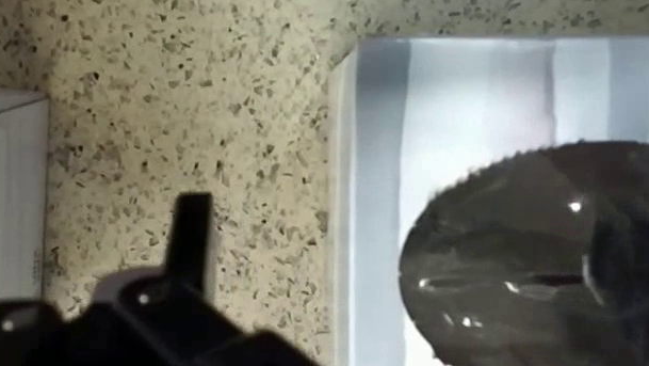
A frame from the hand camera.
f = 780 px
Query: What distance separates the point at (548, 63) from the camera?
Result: Estimated at 181 mm.
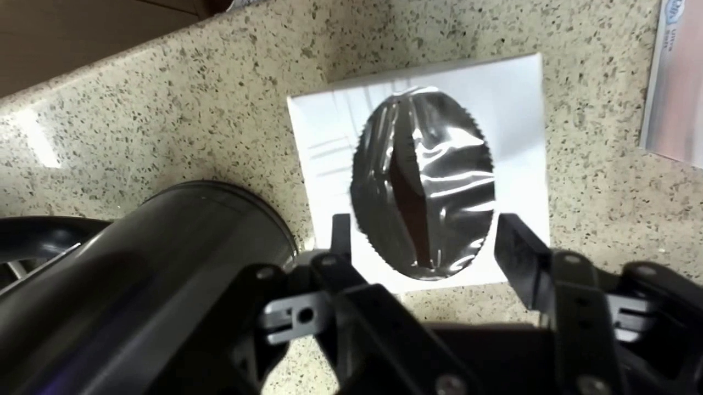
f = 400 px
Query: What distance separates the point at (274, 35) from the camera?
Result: Estimated at 295 mm.
